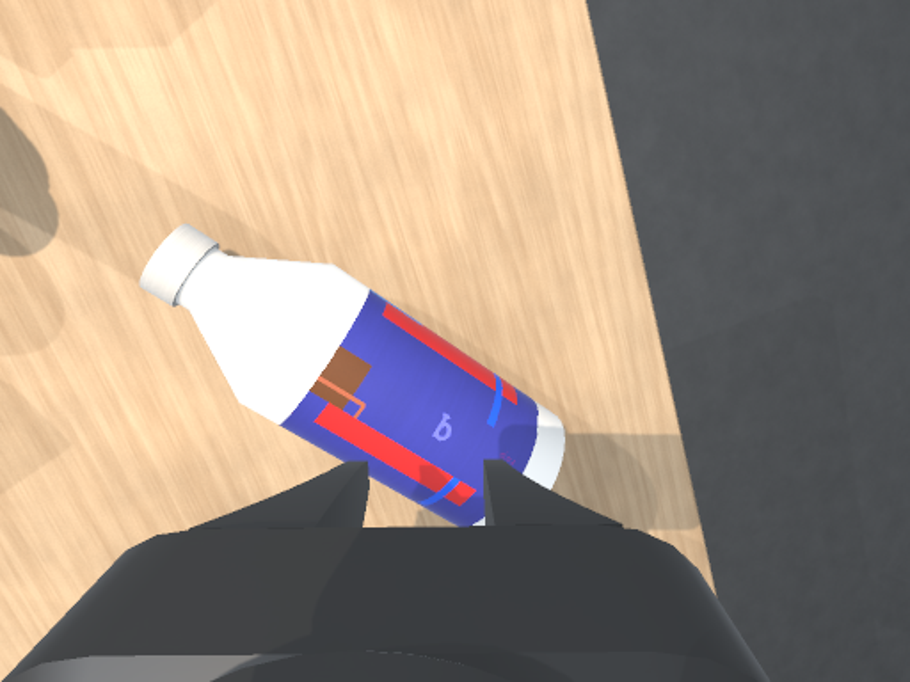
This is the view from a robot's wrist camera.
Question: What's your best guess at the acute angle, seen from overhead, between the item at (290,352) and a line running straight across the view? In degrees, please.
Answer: About 36°

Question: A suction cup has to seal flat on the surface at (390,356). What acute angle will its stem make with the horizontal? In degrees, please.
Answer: About 56°

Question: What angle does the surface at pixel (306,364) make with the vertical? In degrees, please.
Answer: About 90°

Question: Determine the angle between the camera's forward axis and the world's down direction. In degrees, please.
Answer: About 16°

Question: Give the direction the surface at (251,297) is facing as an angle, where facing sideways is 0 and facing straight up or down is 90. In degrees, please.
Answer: About 54°

